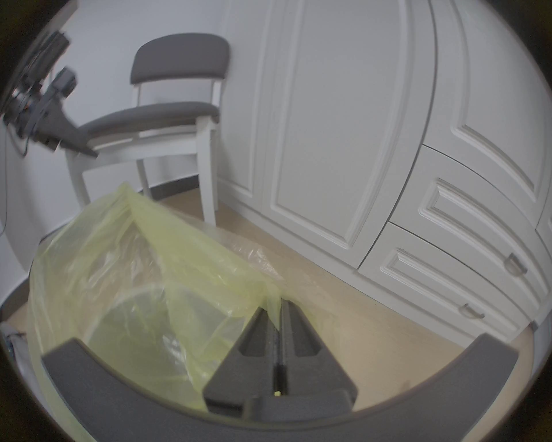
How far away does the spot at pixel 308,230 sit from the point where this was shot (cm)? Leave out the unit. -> 46.7
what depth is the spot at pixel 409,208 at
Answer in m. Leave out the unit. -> 0.253
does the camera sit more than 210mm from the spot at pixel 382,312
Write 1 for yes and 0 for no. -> 1
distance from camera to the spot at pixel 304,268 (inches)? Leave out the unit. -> 19.6
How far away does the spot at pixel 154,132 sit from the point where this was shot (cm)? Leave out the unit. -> 19.9
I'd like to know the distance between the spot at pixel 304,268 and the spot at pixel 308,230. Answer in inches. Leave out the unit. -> 5.5
